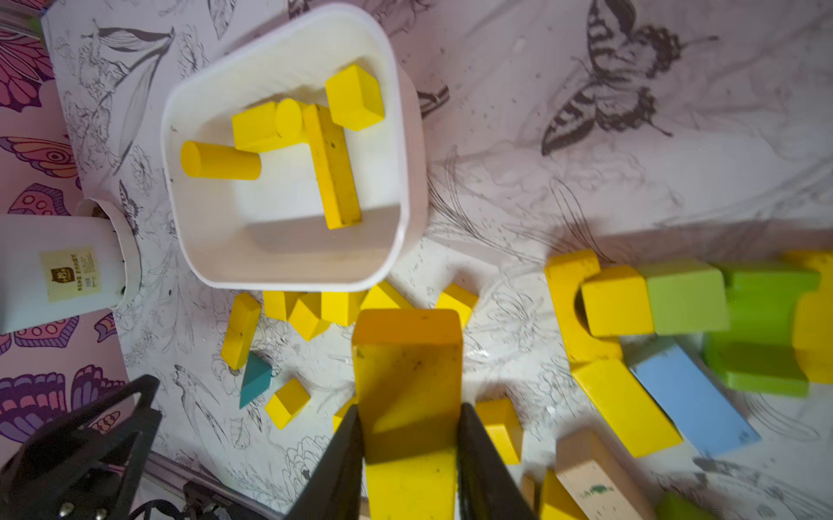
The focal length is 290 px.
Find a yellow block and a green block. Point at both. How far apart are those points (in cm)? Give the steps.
Yellow block: pixel (406, 343), depth ≈ 8.0 cm
Green block: pixel (687, 295), depth ≈ 15.0 cm
Difference in the image plane ≈ 14.3 cm
Depth difference = 15.0 - 8.0 = 7.0 cm
Total distance = sqrt(difference in the image plane^2 + depth difference^2) = sqrt(14.3^2 + 7.0^2) = 15.9 cm
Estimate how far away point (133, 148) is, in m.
0.41
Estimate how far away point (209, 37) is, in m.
0.31
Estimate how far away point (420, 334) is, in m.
0.08
